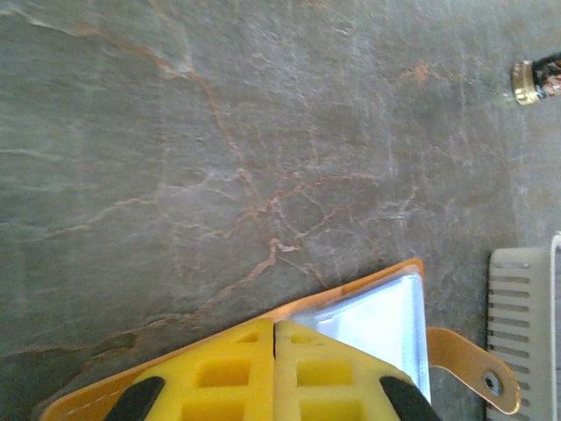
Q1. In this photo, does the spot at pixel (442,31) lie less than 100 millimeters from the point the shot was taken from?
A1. No.

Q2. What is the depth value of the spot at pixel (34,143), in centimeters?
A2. 8.0 centimeters.

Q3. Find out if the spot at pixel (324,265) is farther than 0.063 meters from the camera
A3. Yes.

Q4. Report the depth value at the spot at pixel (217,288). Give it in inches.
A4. 4.3 inches.

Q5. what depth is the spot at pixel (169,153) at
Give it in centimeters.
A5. 10.1 centimeters.

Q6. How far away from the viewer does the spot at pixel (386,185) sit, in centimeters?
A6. 17.5 centimeters.

